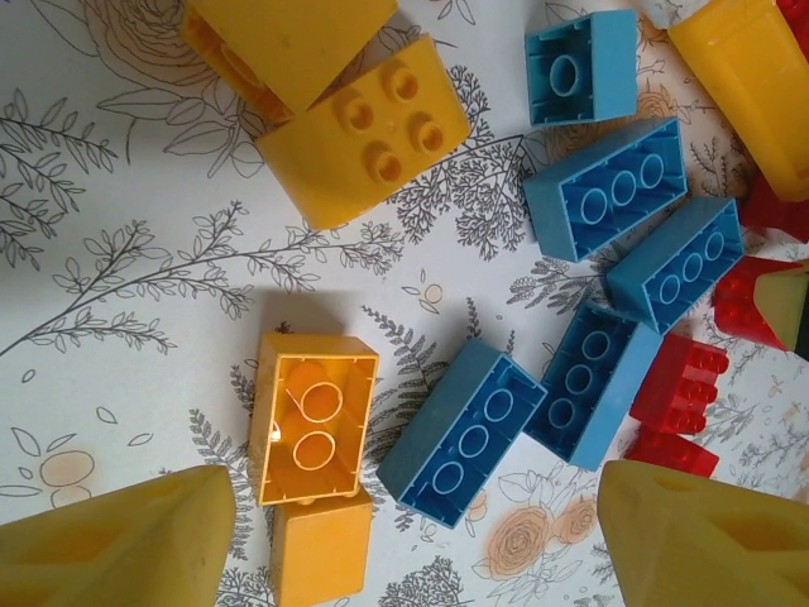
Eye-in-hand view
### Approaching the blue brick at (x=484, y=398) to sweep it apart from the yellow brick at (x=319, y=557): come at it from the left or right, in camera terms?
left

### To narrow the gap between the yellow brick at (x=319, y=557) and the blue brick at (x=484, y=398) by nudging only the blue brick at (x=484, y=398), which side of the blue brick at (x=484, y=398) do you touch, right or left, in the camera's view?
right

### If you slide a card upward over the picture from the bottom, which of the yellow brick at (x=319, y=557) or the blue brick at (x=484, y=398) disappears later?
the blue brick

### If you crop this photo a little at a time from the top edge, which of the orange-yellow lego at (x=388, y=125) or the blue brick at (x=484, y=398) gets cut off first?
the orange-yellow lego

